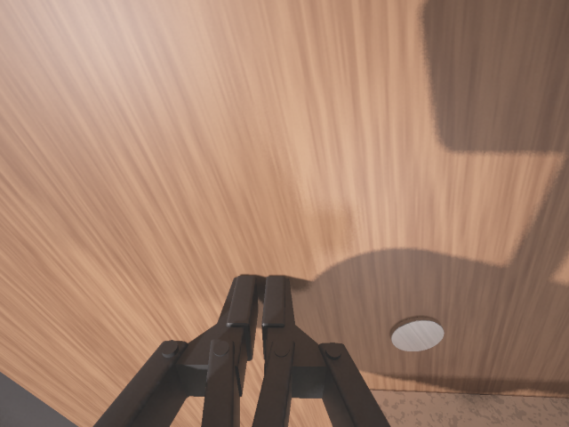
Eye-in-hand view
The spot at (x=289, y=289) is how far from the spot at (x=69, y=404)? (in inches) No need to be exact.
7 inches
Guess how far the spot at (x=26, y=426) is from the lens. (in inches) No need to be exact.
8 inches
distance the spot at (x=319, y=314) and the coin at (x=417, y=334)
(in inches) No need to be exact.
2 inches
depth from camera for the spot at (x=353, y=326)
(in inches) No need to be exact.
5 inches
